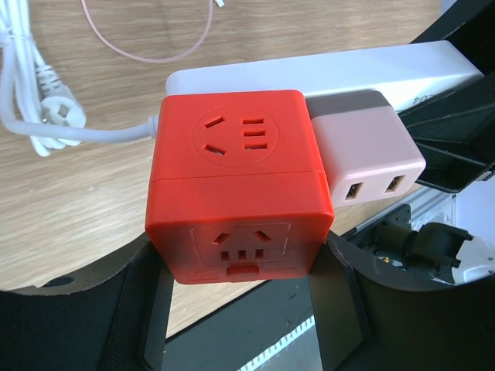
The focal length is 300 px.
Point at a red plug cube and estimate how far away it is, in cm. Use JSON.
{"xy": [240, 210], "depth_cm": 9.2}
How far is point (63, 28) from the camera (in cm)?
26.6
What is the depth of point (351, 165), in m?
0.11
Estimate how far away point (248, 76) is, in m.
0.14
